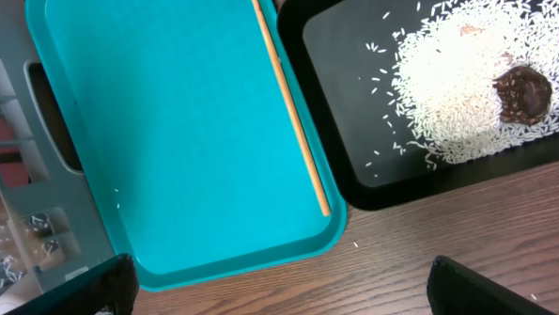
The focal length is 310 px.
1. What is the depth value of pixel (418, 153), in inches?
10.3 in
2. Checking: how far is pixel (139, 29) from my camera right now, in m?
0.344 m
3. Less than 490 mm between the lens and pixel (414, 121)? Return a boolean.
true
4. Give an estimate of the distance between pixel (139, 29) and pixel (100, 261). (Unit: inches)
11.0 in
